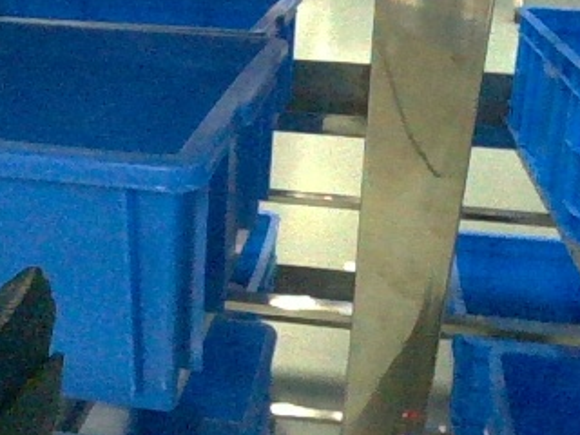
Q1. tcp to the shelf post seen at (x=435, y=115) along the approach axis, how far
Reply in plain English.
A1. 149 millimetres.

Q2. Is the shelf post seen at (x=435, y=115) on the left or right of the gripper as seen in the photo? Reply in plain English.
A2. Going by the photo, right.

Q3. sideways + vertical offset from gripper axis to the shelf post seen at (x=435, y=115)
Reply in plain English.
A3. You'd move 41 millimetres right and 57 millimetres down.

